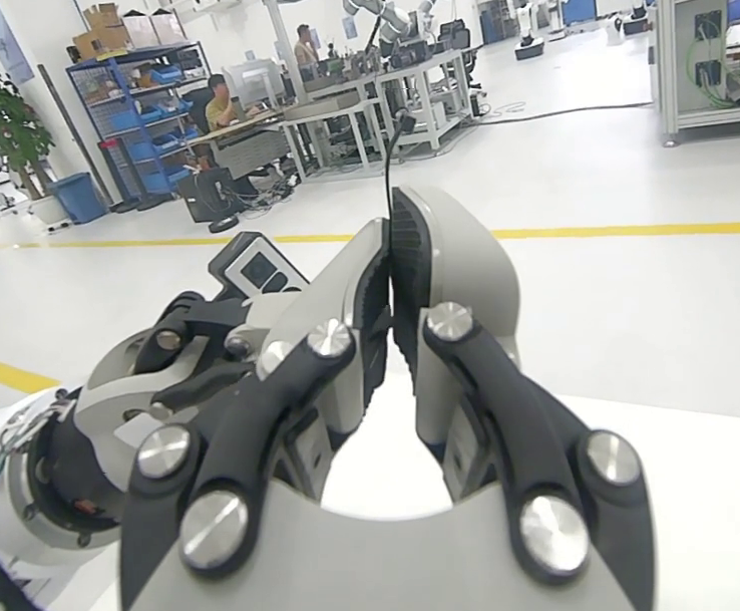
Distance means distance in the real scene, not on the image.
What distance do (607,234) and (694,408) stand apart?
3.351 ft

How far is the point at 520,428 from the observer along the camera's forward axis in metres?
0.075

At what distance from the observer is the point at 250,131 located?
13.065 ft

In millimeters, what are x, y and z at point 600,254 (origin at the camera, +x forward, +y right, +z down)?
(1933, 1027, -238)

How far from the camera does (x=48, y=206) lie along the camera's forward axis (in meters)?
4.987

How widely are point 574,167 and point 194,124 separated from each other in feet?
12.204

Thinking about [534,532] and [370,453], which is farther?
[370,453]

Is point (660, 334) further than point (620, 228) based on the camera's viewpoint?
No

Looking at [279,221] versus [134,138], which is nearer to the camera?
[279,221]

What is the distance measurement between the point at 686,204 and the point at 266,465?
2536mm

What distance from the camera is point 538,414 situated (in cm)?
7.6

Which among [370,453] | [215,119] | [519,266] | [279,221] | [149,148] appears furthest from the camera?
[149,148]

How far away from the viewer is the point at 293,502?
7.1 centimetres

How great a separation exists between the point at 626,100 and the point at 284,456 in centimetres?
455.4

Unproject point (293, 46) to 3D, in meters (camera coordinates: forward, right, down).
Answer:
(4.090, -0.779, -2.612)

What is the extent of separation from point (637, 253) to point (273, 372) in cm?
212.8

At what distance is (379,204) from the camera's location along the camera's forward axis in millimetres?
3182

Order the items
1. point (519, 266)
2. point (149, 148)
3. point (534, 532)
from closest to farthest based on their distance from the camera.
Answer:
1. point (534, 532)
2. point (519, 266)
3. point (149, 148)

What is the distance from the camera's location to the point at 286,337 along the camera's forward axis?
9.4cm

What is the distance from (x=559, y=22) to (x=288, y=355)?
7.596 metres

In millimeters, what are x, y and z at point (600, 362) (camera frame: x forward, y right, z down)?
(1465, 742, 168)

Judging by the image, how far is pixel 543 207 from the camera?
95.64 inches

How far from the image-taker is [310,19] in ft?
13.706
